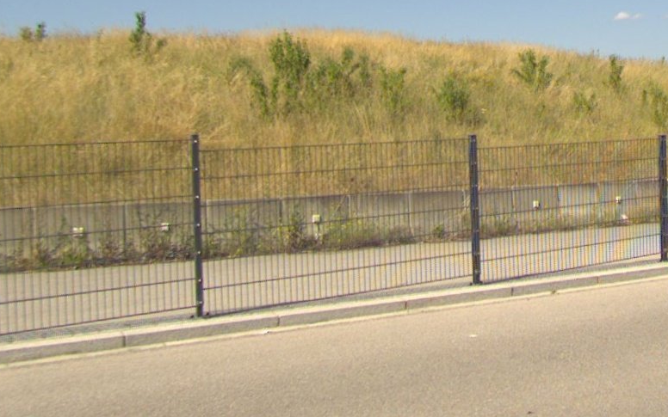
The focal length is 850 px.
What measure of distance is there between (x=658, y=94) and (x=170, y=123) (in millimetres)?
15250

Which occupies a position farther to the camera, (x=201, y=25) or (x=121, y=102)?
(x=201, y=25)

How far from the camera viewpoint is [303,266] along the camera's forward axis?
405 inches

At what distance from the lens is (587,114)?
23.7m

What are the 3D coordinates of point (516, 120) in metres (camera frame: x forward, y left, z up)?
(22.24, -4.87, 2.23)

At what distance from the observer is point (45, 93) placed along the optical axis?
18.2 metres

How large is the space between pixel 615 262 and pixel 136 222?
5.85 m

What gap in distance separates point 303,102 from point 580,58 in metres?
17.1

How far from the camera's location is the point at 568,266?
9.23 m

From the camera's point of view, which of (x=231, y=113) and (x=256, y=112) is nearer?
(x=231, y=113)

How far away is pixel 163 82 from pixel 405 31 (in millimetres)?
16193

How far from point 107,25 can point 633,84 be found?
1814cm

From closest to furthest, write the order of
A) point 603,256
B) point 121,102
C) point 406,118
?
point 603,256 < point 121,102 < point 406,118

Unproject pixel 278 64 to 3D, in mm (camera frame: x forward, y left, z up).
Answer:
(21246, 1292, 3411)

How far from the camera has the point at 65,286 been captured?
30.4ft

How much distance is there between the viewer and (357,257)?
10838 millimetres

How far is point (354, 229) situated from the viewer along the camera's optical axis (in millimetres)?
12191

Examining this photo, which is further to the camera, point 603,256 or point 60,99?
point 60,99

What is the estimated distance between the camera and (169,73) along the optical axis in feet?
63.0

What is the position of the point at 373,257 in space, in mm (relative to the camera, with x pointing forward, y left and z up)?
(10822, -515, -582)

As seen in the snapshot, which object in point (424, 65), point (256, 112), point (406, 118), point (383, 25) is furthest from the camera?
point (383, 25)

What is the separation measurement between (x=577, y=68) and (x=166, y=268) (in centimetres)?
2304

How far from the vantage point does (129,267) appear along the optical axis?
1053 centimetres
